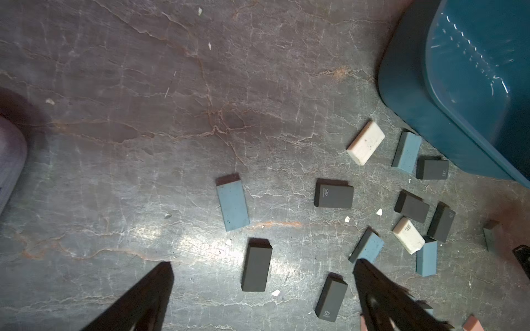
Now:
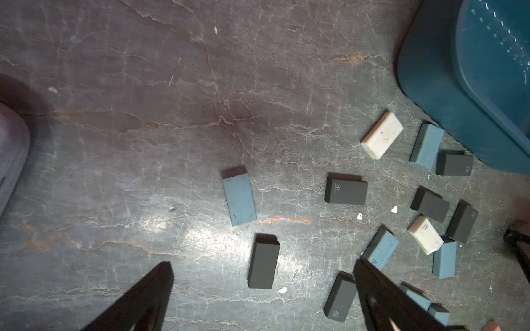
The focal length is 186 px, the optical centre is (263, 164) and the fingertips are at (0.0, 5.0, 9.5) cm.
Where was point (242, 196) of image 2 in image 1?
[235, 202]
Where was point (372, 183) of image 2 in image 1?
[358, 187]
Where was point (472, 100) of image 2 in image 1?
[443, 112]
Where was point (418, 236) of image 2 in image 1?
[401, 237]
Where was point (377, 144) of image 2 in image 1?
[361, 151]
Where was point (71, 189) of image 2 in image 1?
[66, 199]
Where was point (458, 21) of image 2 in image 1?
[427, 39]
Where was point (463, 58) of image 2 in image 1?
[433, 74]
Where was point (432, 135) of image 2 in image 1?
[412, 142]
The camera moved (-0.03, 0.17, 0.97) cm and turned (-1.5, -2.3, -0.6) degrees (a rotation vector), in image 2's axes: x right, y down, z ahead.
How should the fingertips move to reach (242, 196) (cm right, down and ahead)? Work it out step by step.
Match in image 1: (235, 202)
Lens distortion: small
Corrected for the turn = (235, 202) rotated by (1.5, 2.3, 0.6) degrees = (242, 197)
Disparity in y = 197 − 196 = 1 px, too small to triangulate
Estimated depth ≈ 17.3 cm
Right of the camera ≈ -1.9 cm
Down from the camera ≈ 2.8 cm
From the fingertips = (right, down, depth) − fingertips = (-1.9, 2.8, 17.3) − (0.0, 5.0, 9.5) = (-1.9, -2.2, 7.8) cm
Between the fingers? no
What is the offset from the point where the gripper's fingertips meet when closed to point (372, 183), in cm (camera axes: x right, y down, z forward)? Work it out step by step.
Match in image 1: (358, 187)
Lens distortion: small
Corrected for the turn = (358, 187) rotated by (1.5, 2.3, 0.6) degrees = (367, 184)
Disparity in x = 367 − 372 = -5 px, too small to triangulate
Estimated depth ≈ 21.5 cm
Right of the camera ≈ 12.7 cm
Down from the camera ≈ 2.0 cm
From the fingertips = (right, down, depth) − fingertips = (12.7, 2.0, 21.5) − (0.0, 5.0, 9.5) = (12.7, -3.0, 12.0) cm
Between the fingers? no
